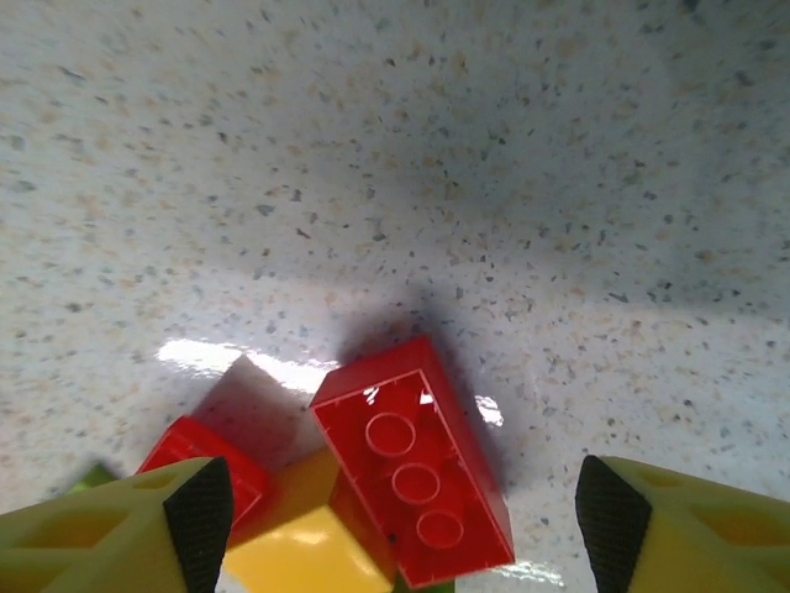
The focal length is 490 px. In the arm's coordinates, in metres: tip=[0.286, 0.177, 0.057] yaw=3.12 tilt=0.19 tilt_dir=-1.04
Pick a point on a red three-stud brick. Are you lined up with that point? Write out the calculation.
Red three-stud brick: pixel (414, 476)
Where the gripper would land: (414, 405)
Offset right in the image ~ -0.001 m
Offset up in the image ~ -0.020 m
Image right, in the arm's axes = (cos(yaw), sin(yaw)) = (cos(3.12), sin(3.12)) = (-1.000, 0.022)
Image up, in the arm's axes = (-sin(yaw), cos(yaw)) = (-0.022, -1.000)
Move = offset right * image right + offset up * image up = -0.001 * (-1.000, 0.022) + (-0.020) * (-0.022, -1.000) = (0.001, 0.020) m
Target = tip + move = (0.286, 0.177) + (0.001, 0.020) = (0.287, 0.197) m
Distance to move = sqrt(0.001**2 + 0.020**2) = 0.02002 m
Lined up (within 0.02 m)? 0.02002 >= 0.02, so no
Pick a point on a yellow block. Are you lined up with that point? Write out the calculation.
Yellow block: pixel (309, 544)
Where the gripper would land: (414, 405)
Offset right in the image ~ -0.027 m
Offset up in the image ~ -0.037 m
Image right, in the arm's axes = (cos(yaw), sin(yaw)) = (cos(3.12), sin(3.12)) = (-1.000, 0.022)
Image up, in the arm's axes = (-sin(yaw), cos(yaw)) = (-0.022, -1.000)
Move = offset right * image right + offset up * image up = -0.027 * (-1.000, 0.022) + (-0.037) * (-0.022, -1.000) = (0.028, 0.036) m
Target = tip + move = (0.286, 0.177) + (0.028, 0.036) = (0.314, 0.213) m
Distance to move = sqrt(0.028**2 + 0.036**2) = 0.046 m
Lined up (within 0.02 m)? 0.046 >= 0.02, so no
